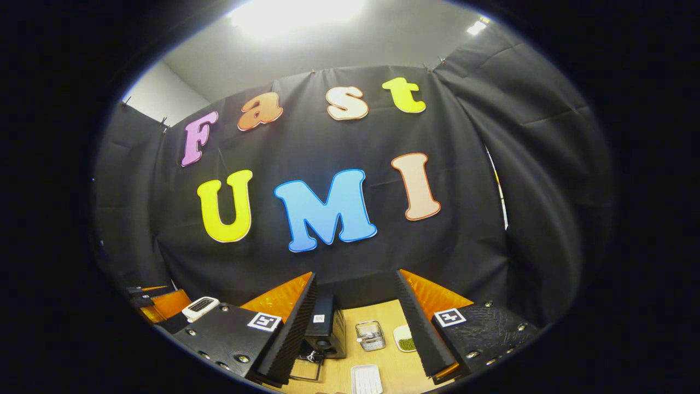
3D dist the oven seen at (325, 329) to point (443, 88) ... 1.314m
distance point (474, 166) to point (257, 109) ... 1.076m
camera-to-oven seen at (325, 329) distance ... 0.317m
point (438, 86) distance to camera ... 0.727m
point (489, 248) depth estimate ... 0.612m
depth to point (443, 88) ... 0.715m
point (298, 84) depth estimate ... 0.678m
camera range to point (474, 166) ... 0.657m
